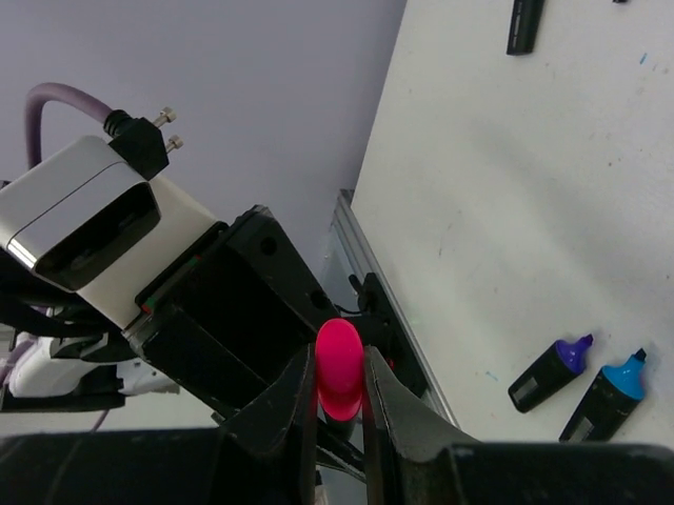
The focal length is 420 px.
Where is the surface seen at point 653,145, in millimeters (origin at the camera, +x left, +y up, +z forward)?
(-184, 68, 244)

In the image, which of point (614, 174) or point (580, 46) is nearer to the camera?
point (614, 174)

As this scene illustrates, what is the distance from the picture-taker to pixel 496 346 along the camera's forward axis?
37.4 cm

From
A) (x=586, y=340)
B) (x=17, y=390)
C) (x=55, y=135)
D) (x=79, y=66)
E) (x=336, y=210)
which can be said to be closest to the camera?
(x=586, y=340)

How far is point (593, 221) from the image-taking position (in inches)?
11.11

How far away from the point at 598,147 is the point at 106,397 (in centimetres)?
52.5

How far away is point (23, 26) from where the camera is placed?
47.2cm

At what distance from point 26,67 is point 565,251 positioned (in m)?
0.625

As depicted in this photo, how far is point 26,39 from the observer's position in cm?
48.0

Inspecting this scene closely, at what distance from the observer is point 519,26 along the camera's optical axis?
1.073 feet

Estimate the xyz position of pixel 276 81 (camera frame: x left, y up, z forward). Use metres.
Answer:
(0.099, 0.255, 0.591)

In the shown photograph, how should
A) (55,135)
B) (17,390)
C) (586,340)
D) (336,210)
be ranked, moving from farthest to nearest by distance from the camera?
(336,210) → (55,135) → (17,390) → (586,340)

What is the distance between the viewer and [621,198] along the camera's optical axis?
10.34 inches

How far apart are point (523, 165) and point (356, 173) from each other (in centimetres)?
41.7

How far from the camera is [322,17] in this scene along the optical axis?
552mm

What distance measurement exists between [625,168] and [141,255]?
0.925ft

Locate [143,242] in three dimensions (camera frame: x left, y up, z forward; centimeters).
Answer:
(7.7, 0.6, 15.8)

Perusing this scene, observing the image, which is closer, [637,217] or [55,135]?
[637,217]

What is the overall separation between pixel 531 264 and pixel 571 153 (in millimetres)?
90

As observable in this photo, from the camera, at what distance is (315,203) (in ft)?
2.470

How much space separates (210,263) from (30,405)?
0.386 m

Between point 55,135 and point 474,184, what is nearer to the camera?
point 474,184

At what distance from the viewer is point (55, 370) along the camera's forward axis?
0.357 metres
